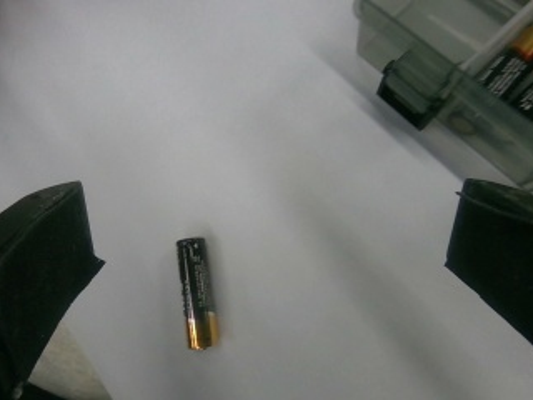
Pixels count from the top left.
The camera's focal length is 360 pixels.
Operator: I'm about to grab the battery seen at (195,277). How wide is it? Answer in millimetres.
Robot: Roughly 12 mm.
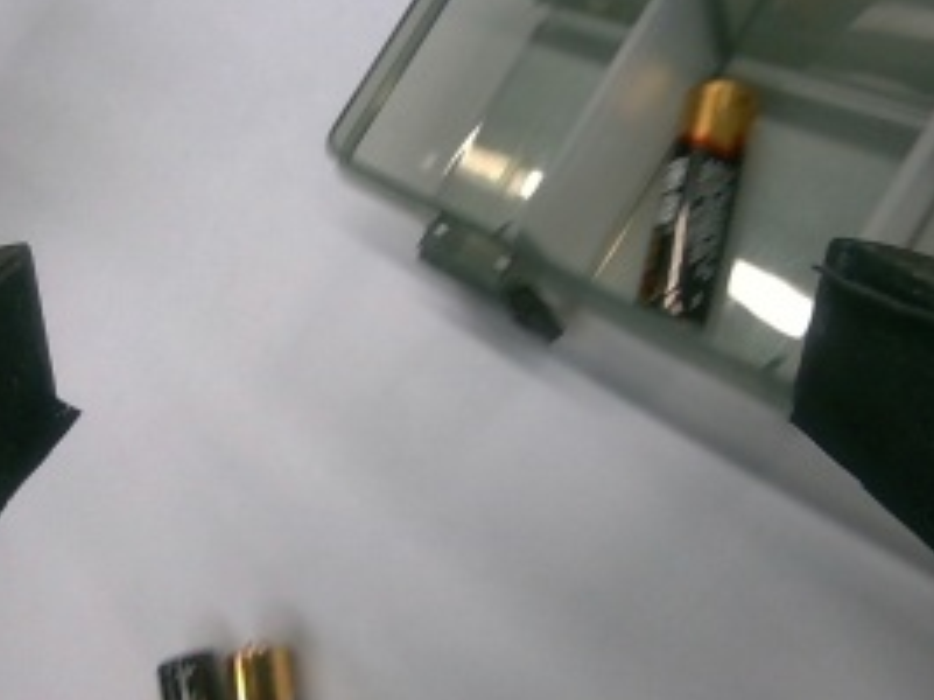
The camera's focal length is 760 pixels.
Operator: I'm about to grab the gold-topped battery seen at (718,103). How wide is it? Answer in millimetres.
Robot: Roughly 12 mm.
